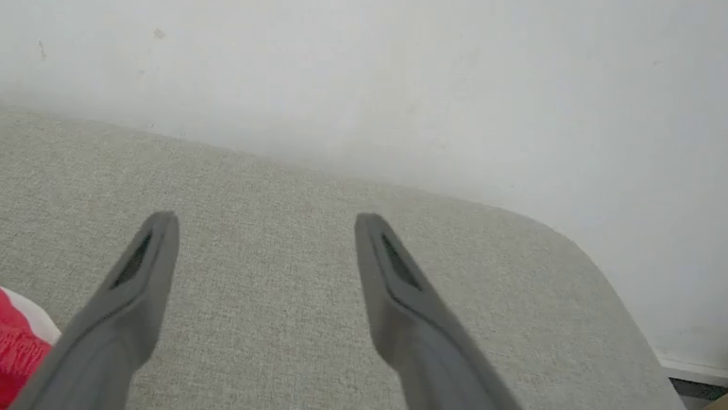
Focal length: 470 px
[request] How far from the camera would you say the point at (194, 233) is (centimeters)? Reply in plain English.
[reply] In this image, the depth of the point at (194, 233) is roughly 29.4 cm.
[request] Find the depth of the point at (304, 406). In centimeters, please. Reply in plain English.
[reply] The z-distance from the camera to the point at (304, 406) is 23.6 cm.
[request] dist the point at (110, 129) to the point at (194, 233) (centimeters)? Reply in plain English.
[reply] In the real scene, the point at (110, 129) and the point at (194, 233) are separated by 14.1 cm, point to point.
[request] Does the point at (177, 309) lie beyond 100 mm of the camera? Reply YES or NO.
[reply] YES
